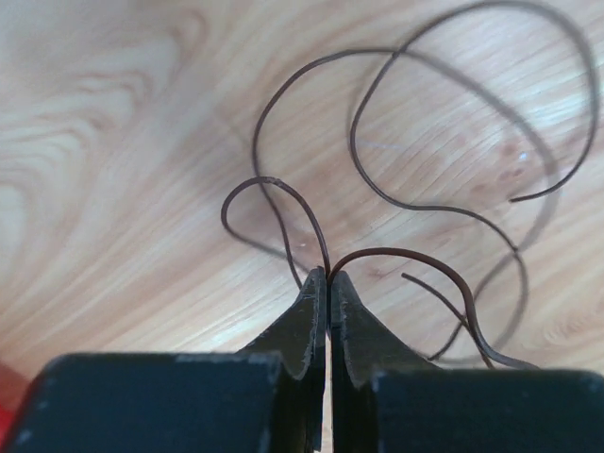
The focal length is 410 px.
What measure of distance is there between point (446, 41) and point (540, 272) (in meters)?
0.120

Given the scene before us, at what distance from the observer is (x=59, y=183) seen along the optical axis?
0.169 meters

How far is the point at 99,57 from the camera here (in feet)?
0.476

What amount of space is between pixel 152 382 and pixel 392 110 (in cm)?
13.9

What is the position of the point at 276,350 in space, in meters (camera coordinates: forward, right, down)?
(0.078, -0.005, 0.024)

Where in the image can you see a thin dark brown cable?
[435, 209]

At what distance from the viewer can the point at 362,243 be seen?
0.182 metres

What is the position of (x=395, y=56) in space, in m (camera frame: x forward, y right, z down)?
(0.142, 0.033, -0.060)

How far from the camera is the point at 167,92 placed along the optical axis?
151mm

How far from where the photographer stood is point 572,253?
0.602ft

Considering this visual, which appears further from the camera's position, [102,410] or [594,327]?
[594,327]

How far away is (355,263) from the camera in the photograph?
18.8 cm

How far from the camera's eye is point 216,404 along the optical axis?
0.032 metres

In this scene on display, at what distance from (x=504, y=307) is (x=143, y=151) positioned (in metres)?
0.183

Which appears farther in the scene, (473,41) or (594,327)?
(594,327)

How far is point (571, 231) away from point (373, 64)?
0.120 m

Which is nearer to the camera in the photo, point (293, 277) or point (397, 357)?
point (397, 357)

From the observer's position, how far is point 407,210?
0.173 m
